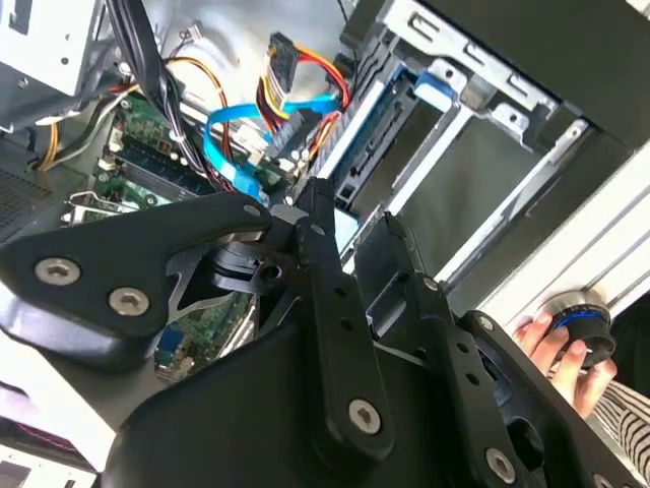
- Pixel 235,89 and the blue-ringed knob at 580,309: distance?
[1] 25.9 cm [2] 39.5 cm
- [2] 39.5 cm
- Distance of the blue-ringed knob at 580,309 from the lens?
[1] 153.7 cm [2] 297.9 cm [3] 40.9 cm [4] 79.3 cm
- [3] 40.9 cm
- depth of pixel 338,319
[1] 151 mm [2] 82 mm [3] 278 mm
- [2] 82 mm
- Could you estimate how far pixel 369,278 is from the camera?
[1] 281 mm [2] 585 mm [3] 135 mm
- [3] 135 mm
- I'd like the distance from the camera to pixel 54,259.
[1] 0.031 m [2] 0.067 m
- [2] 0.067 m
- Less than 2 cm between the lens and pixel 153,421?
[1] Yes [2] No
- [2] No
